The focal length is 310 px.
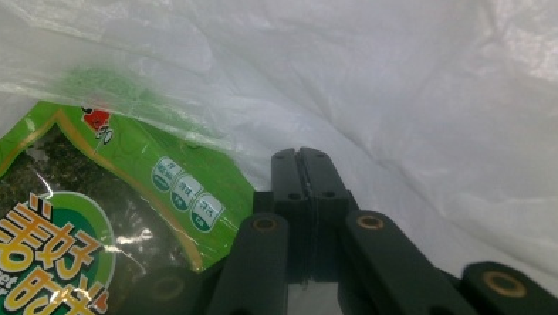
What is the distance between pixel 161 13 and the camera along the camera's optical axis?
162 mm

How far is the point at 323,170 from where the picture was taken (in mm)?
89

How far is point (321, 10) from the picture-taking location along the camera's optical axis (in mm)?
138

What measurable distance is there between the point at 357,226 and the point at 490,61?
123mm

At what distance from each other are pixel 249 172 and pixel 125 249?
0.169ft

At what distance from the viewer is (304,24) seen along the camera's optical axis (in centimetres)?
13.9

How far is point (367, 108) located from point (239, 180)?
0.194ft

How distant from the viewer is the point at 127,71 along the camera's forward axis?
150mm

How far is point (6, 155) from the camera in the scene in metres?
0.116

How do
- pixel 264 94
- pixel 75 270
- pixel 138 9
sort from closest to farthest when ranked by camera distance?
1. pixel 75 270
2. pixel 264 94
3. pixel 138 9

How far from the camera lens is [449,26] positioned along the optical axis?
14.6cm

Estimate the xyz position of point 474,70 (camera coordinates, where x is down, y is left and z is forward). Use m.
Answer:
(-0.040, -0.090, 0.143)

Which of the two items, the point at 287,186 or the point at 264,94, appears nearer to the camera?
the point at 287,186

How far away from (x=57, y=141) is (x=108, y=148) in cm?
2.1

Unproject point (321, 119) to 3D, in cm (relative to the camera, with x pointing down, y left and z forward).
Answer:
(-1.5, -1.7, 12.7)

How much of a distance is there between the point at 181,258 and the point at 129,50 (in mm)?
111

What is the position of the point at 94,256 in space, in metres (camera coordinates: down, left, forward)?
(0.034, 0.064, 0.105)

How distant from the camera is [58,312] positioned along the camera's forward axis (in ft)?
0.322

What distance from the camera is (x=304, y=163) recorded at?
0.094 m

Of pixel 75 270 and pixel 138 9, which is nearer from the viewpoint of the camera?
pixel 75 270

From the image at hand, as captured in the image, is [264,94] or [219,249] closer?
[219,249]

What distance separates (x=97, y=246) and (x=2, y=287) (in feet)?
0.104

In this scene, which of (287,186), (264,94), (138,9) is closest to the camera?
(287,186)
